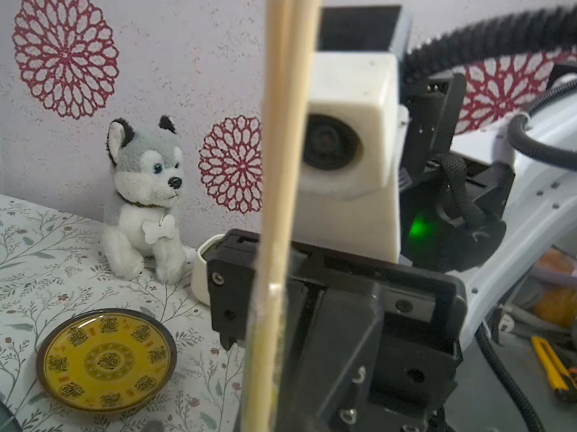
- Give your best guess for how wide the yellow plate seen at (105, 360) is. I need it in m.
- approx. 0.151 metres
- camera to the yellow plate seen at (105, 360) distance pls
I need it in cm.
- approx. 42.4 centimetres
